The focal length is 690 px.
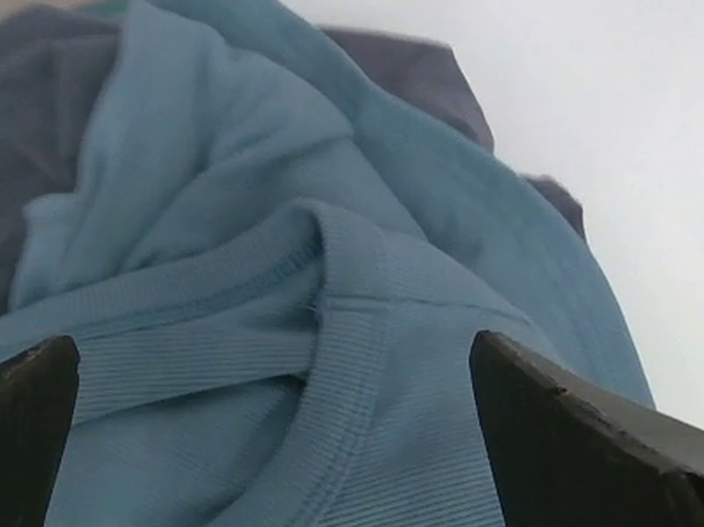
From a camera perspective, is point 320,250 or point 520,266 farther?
point 520,266

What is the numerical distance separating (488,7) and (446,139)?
0.180 m

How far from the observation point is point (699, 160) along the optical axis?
15.46 inches

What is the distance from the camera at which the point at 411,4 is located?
385mm

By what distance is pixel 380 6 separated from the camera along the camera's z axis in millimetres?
382

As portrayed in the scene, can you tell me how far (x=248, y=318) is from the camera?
187 mm

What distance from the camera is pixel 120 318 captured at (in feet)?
0.603

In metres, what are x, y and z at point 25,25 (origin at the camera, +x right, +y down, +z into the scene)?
(-0.110, -0.081, 0.221)

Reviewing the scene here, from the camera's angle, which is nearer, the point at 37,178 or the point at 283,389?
the point at 283,389

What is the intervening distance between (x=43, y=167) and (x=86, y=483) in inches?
3.90

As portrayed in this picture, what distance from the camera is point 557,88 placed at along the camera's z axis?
1.274 feet

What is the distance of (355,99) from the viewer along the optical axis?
9.73 inches

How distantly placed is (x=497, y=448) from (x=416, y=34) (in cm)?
29.4

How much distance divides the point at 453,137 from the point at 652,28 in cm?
22.5

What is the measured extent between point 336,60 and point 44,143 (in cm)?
10.8

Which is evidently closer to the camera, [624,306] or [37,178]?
[37,178]

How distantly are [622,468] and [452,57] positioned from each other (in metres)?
0.239

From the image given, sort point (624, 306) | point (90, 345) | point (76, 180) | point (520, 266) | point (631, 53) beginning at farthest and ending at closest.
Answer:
point (631, 53), point (624, 306), point (520, 266), point (76, 180), point (90, 345)

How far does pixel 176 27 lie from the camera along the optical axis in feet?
0.730

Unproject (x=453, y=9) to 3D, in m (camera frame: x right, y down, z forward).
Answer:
(0.056, -0.141, 0.389)

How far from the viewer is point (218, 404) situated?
17.8 cm

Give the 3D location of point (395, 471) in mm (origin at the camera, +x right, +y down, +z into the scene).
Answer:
(11, 52, 173)

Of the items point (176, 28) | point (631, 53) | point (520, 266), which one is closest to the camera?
point (176, 28)
